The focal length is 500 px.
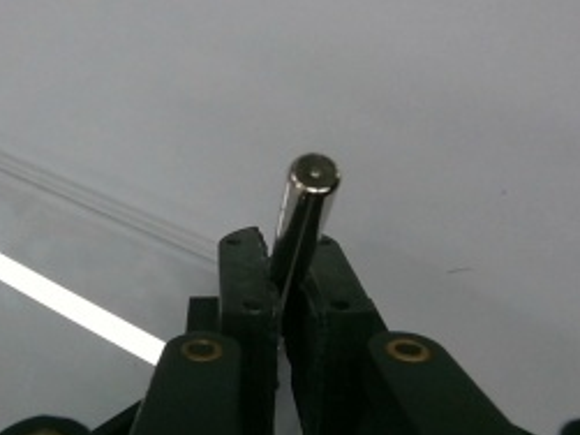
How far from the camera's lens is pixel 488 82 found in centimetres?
16.5

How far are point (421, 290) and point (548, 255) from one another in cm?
3.7

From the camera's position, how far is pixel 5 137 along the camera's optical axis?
133 millimetres

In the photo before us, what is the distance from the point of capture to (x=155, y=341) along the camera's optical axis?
0.113 meters

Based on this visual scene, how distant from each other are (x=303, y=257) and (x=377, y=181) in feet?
0.234

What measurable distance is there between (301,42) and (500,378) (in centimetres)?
11.2

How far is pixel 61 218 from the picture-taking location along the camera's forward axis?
0.124 metres

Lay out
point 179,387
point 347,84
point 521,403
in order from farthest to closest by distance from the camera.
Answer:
1. point 347,84
2. point 521,403
3. point 179,387

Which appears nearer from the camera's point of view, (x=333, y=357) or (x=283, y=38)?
(x=333, y=357)

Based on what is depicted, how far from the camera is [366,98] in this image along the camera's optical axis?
0.513ft

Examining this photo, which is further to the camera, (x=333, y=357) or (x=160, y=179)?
(x=160, y=179)

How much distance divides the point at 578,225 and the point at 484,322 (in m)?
0.042

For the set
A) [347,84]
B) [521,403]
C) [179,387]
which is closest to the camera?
[179,387]

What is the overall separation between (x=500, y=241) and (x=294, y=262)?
82 mm

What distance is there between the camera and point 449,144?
15.2cm

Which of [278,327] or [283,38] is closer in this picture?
[278,327]

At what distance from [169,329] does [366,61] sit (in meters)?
0.104

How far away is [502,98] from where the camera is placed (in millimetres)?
163

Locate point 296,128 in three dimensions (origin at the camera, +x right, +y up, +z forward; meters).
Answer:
(0.002, 0.026, 0.148)

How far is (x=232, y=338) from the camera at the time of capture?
0.073 m

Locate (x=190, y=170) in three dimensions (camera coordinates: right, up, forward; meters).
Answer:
(-0.027, 0.013, 0.136)

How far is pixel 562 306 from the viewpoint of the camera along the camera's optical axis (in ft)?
0.433

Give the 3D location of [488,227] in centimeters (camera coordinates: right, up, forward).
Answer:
(5.2, -0.3, 14.0)
